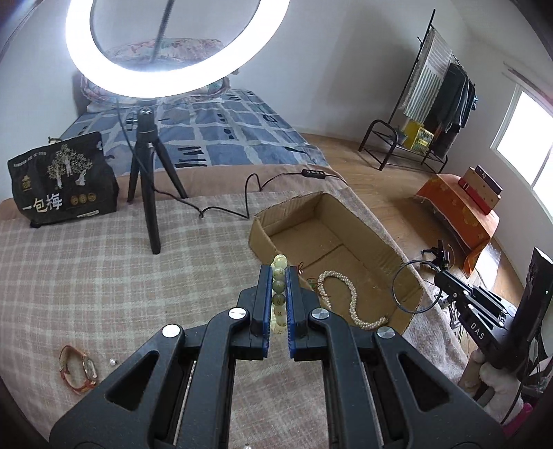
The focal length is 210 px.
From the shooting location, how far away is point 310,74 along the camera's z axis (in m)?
1.35

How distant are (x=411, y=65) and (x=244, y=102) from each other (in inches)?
74.12

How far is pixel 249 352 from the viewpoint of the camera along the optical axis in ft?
0.21

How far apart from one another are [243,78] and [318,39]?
0.65m

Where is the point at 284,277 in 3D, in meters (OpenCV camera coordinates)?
(0.004, 0.033, 0.116)

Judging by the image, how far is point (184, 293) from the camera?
24.9cm

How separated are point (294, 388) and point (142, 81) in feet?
1.29

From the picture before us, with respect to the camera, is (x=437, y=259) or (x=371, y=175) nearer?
(x=437, y=259)

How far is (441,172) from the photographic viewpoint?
2.28m

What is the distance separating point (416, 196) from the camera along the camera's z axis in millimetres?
1431

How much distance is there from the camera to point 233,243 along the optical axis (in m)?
0.33

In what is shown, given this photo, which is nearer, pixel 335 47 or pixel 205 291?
pixel 205 291

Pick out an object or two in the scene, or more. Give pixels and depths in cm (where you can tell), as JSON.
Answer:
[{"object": "white pearl necklace", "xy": [353, 297]}, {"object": "pale green bead bracelet", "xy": [279, 285]}, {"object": "black snack bag", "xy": [62, 183]}, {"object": "cardboard box", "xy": [262, 238], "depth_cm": 28.2}, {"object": "red-strapped watch", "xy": [77, 369]}, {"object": "loose pearl", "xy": [112, 361]}]

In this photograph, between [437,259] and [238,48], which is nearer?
[238,48]

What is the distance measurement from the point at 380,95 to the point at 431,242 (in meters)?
1.48

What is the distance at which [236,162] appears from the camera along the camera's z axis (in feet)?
1.75

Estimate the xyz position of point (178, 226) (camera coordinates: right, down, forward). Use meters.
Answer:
(-0.162, 0.014, 0.322)

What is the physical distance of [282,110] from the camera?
153.2 centimetres
